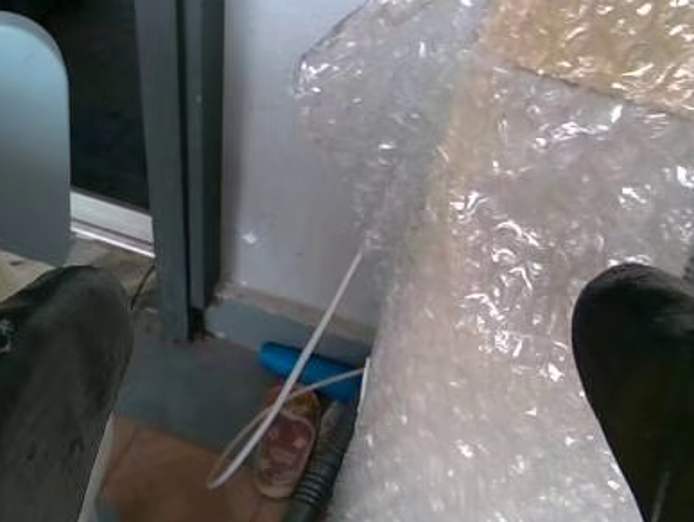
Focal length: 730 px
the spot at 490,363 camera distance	18 centimetres
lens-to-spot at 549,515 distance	18 centimetres
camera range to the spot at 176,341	101 centimetres
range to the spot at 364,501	25 centimetres
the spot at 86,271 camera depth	10 centimetres
